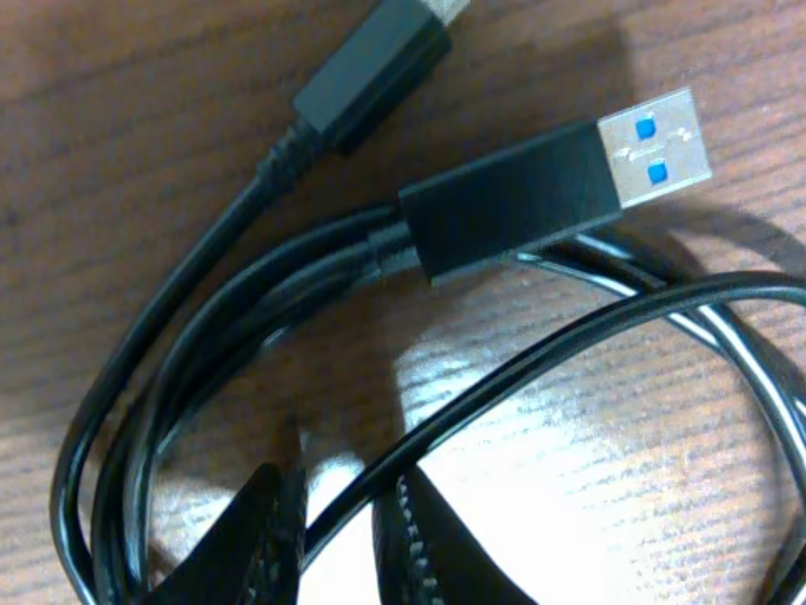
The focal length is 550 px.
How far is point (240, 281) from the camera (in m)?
0.083
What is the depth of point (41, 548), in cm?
10.2
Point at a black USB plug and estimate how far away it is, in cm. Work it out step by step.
Pixel: (549, 187)
Endpoints: (412, 237), (698, 135)
Size in the image = √((698 − 412)² + (237 − 135)²) = 304 px
Physical size ≈ 4.0 cm
Depth = focal length × physical size / size in the image = 550 × 4.0 / 304 = 7.2 cm
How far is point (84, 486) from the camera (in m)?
0.097
